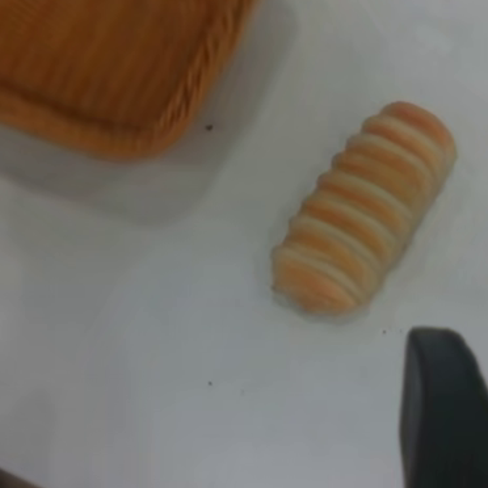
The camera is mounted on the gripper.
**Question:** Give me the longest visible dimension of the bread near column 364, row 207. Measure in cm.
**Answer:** 14.3

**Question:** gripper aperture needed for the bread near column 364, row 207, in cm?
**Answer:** 6.3

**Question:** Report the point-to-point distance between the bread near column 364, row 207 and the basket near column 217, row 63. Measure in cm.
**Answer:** 11.7

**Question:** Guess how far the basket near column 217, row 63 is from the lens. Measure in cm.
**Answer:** 45.5

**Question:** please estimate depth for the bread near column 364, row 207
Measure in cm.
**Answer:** 45.1

